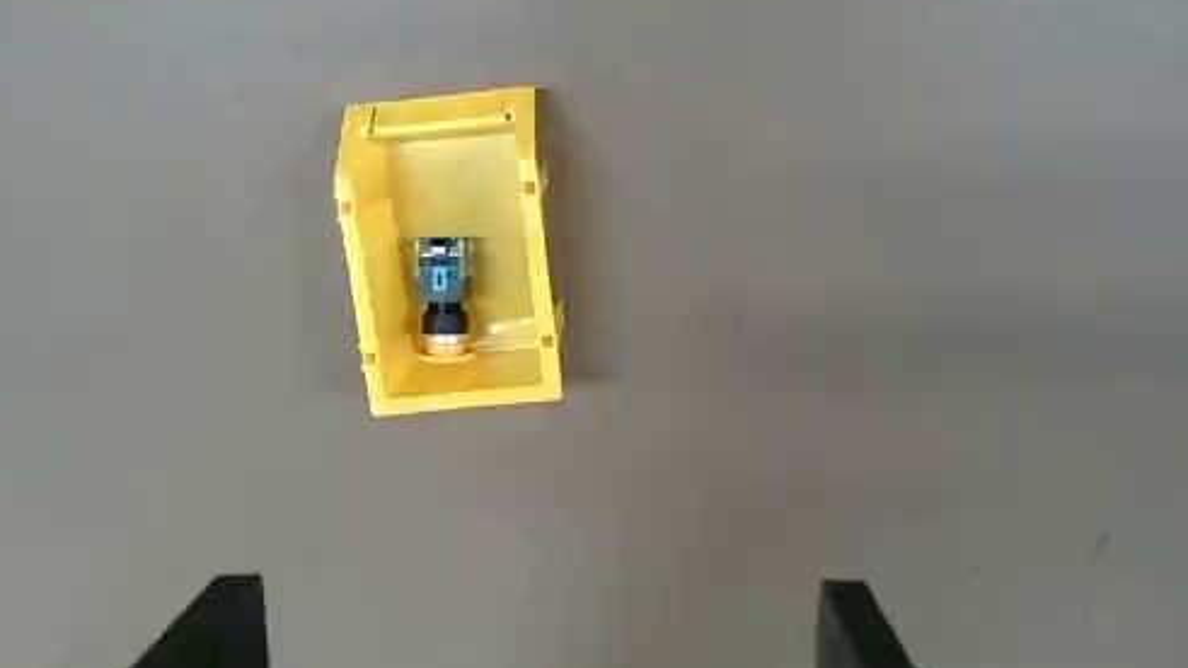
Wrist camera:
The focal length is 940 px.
Q: How wide must the gripper open to fit around the yellow bin? Round it. Spell it out.
A: Eleven centimetres
Q: What length does the yellow bin have? Round it. Spell it out.
A: Eighteen centimetres
Q: Please report the distance between the lens and the yellow bin. Round it. Spell it out.
A: Fifty-eight centimetres
